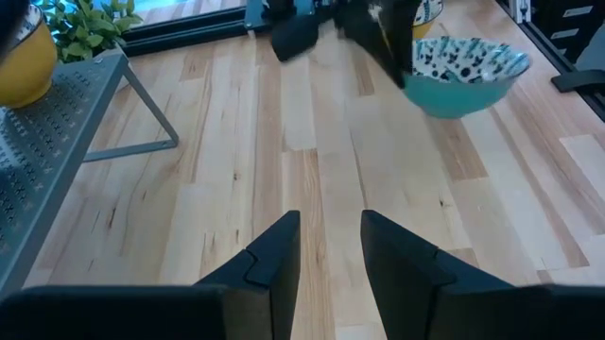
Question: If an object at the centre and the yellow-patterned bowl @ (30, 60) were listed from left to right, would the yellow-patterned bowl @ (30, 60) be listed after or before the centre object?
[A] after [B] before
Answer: [B]

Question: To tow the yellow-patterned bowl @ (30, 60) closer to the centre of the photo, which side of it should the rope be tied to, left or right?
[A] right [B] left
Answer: [A]

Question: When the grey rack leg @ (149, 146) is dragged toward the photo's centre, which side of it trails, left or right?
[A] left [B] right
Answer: [A]

